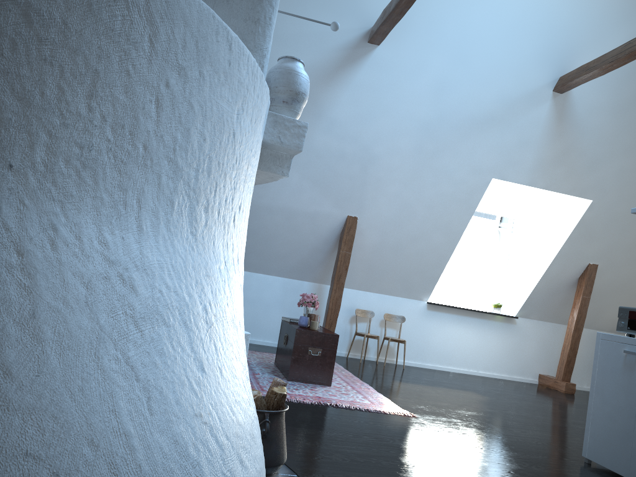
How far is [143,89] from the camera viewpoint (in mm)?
1271

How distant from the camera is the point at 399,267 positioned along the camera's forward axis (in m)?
7.63

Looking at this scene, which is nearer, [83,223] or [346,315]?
[83,223]

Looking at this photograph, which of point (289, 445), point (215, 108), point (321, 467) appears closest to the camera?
point (215, 108)

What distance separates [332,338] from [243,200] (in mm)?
3574

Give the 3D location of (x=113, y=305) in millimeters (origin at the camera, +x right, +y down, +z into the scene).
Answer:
(-410, 135, 1107)

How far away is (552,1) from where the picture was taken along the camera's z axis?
5.59 meters

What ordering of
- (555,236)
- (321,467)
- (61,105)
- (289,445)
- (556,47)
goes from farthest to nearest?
(555,236) → (556,47) → (289,445) → (321,467) → (61,105)

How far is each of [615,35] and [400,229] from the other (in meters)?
3.22

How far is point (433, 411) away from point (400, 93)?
337 cm

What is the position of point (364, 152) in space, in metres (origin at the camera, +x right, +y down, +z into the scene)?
(0.55, -1.02, 6.51)

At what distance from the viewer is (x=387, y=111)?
6214 mm

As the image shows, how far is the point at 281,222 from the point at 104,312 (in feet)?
19.6

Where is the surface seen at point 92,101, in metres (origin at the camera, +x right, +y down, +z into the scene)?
(-0.47, -0.29, 1.16)

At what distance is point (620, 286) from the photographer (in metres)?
8.09

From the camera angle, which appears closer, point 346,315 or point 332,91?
point 332,91

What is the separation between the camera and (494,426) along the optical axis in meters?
4.63

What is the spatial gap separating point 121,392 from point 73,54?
2.23 ft

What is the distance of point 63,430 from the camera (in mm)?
891

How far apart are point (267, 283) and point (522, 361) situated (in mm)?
4058

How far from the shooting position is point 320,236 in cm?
723

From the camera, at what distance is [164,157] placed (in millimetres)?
1352

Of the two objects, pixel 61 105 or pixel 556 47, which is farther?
pixel 556 47
